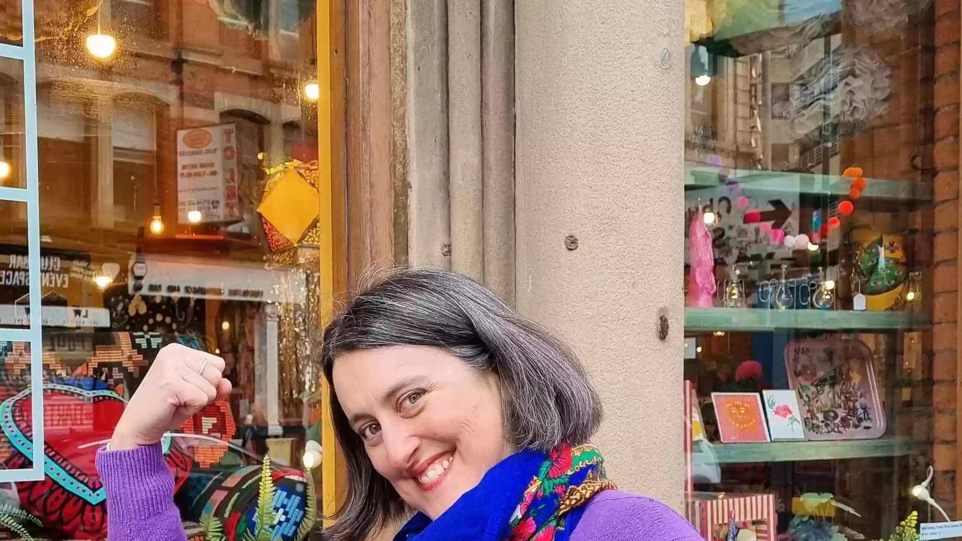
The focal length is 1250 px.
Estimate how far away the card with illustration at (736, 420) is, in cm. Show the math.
Edges: (715, 418), (765, 418)
Real size: about 15.9 cm
Size in the image = 765 - 715 = 50 px
Distance = focal length * real size / size in the image = 1250 * 15.9 / 50 = 397.5 cm
